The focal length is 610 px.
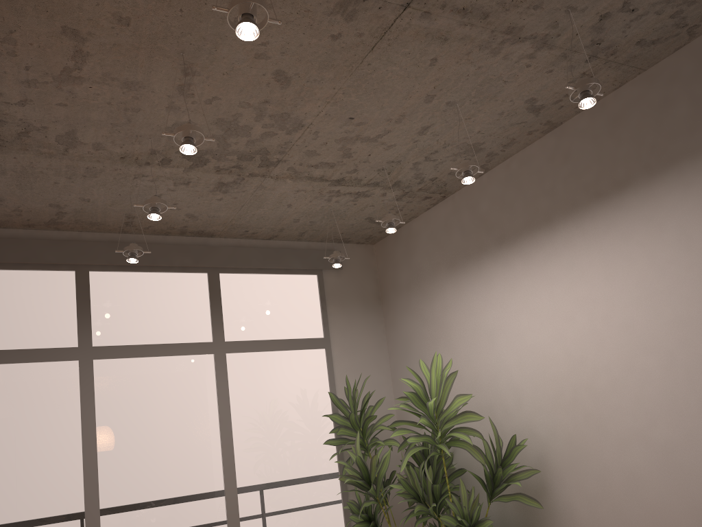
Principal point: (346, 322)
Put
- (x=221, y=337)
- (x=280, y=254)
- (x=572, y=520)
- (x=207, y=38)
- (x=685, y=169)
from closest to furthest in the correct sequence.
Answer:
(x=207, y=38) < (x=685, y=169) < (x=572, y=520) < (x=221, y=337) < (x=280, y=254)

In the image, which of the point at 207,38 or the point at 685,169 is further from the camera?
the point at 685,169

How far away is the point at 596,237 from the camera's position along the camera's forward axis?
3.63 m

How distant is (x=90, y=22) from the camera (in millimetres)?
2454

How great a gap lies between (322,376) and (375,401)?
575 millimetres

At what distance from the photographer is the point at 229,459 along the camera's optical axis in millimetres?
4848

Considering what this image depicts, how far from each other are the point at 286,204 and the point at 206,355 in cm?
140

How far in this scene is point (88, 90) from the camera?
9.52ft

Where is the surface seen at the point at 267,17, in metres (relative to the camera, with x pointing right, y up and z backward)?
(-0.25, 0.98, -1.94)

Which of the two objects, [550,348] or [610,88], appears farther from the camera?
[550,348]

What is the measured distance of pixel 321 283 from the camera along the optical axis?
5.56m

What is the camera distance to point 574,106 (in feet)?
11.9

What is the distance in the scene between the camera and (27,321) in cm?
440

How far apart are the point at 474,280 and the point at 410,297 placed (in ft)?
2.84

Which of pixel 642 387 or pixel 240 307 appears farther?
pixel 240 307

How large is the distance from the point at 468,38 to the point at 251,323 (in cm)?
303

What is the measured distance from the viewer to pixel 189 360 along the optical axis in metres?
4.87

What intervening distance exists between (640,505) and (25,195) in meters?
4.22

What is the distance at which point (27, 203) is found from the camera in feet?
13.4

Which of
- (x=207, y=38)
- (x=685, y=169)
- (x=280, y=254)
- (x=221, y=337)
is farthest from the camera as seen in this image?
(x=280, y=254)

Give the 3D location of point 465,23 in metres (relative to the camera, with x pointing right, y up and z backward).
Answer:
(0.54, 1.35, -2.73)

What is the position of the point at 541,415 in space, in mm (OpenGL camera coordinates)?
(1306, -622, -4046)

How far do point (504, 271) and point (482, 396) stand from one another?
0.96 meters
